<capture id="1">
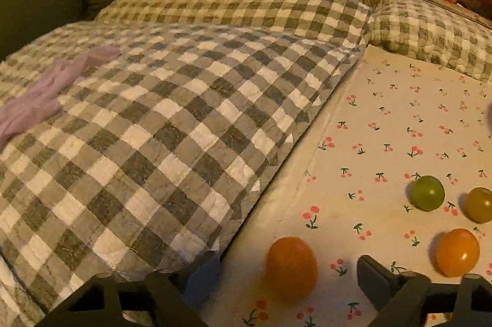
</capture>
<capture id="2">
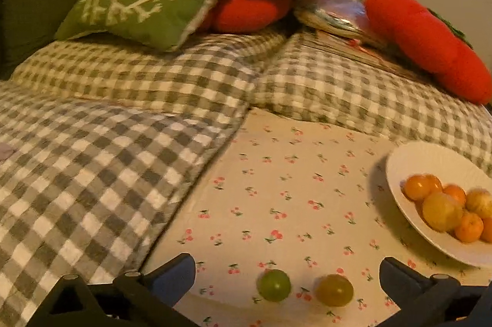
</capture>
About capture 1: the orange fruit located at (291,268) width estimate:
1.2in
